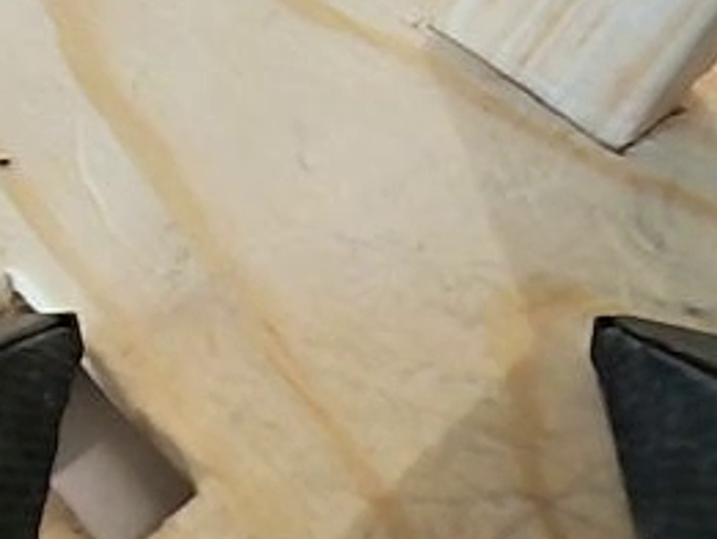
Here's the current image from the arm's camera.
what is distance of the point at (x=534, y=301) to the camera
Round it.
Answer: Somewhere near 10 cm.
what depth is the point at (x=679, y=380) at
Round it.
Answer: That's 8 cm.
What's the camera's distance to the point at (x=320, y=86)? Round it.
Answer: The point at (x=320, y=86) sits about 12 cm away.
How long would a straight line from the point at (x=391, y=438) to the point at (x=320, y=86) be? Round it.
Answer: 6 cm
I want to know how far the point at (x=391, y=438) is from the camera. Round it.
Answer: About 9 cm.
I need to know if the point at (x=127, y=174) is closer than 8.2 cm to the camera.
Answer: no
